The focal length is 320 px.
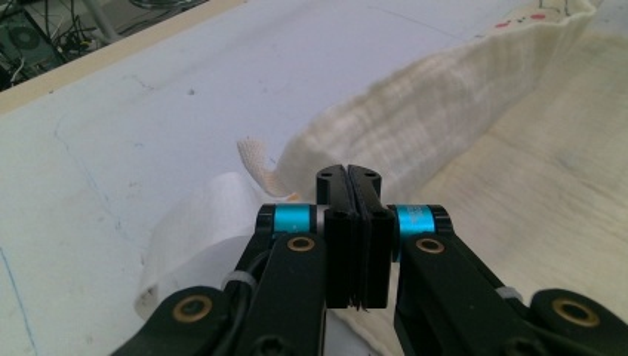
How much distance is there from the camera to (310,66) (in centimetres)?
25.9

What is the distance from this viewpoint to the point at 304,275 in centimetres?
6.2

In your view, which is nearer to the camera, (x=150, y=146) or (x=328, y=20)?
(x=150, y=146)

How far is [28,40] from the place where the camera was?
3.822ft

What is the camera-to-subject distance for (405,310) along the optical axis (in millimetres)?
75

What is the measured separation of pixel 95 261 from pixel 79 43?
179.0cm

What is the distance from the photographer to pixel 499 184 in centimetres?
17.8

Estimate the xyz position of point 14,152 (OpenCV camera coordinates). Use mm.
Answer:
(-211, -18, 224)

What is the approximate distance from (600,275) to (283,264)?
161 mm

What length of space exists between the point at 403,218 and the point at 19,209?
0.23 m

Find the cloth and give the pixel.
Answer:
[443,95]

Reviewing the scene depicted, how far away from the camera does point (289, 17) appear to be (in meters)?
0.31

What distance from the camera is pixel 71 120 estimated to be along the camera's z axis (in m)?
0.24

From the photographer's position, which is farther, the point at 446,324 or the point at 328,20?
the point at 328,20

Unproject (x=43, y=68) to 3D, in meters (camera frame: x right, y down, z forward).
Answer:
(-1.050, -0.423, 1.238)

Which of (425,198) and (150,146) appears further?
(150,146)

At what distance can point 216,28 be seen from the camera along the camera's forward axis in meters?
0.31

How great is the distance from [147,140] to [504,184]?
8.92 inches
